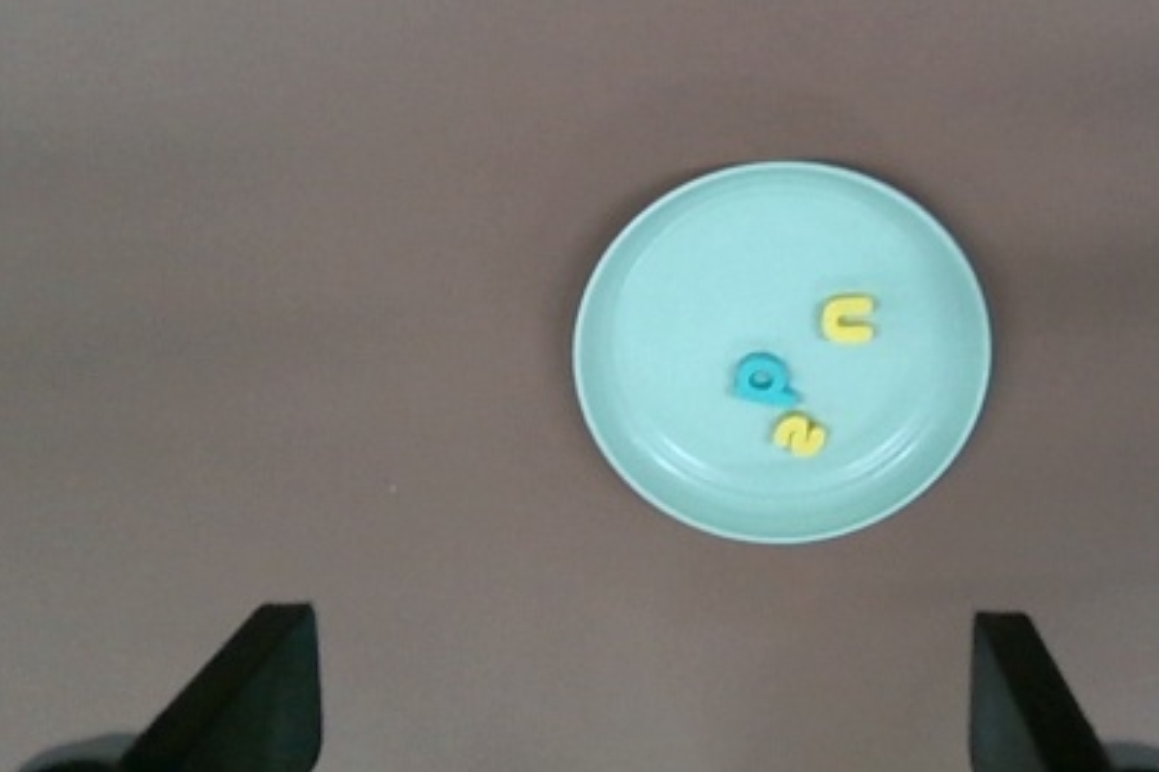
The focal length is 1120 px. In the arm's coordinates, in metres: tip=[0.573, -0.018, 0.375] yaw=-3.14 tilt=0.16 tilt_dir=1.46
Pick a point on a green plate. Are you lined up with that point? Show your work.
Green plate: pixel (770, 420)
Going straight down, the gripper lands at: (712, 137)
Gap right in the picture: about 0.028 m
Gap up in the picture: about -0.146 m
Picture right, in the arm's axes = (cos(yaw), sin(yaw)) = (cos(-3.14), sin(-3.14)) = (-1.000, -0.002)
Picture up, in the arm's axes = (-sin(yaw), cos(yaw)) = (0.002, -1.000)
Move = gap right * picture right + gap up * picture up = 0.028 * (-1.000, -0.002) + (-0.146) * (0.002, -1.000) = (-0.028, 0.146) m
Target = tip + move = (0.573, -0.018) + (-0.028, 0.146) = (0.545, 0.128) m
Distance to move = sqrt((-0.028)^2 + 0.146^2) = 0.149 m
Lined up (within 0.02 m)? 0.149 >= 0.02, so no
